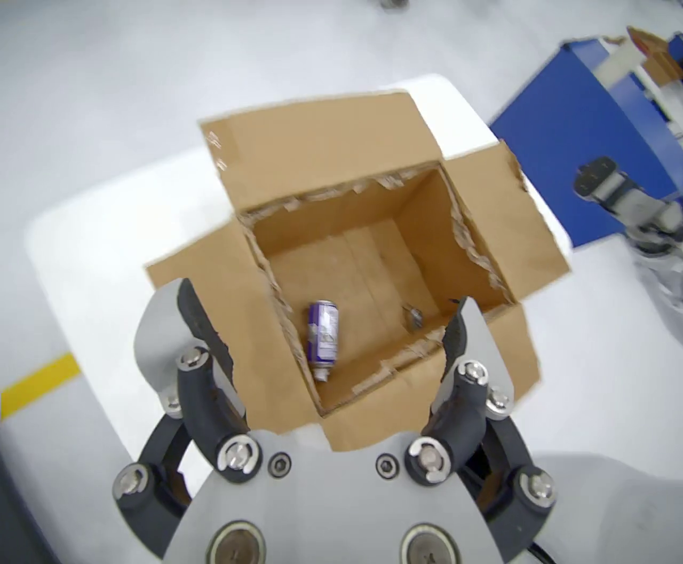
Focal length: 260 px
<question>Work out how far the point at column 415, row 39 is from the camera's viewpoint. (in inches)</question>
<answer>73.1in</answer>
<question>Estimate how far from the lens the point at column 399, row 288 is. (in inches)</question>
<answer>18.7in</answer>
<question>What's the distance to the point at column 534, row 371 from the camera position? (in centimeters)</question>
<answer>32.2cm</answer>
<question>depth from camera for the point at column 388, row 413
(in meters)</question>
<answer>0.260m</answer>
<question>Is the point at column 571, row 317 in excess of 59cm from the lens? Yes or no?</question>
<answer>Yes</answer>
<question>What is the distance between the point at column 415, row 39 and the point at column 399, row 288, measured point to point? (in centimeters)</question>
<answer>242.0cm</answer>
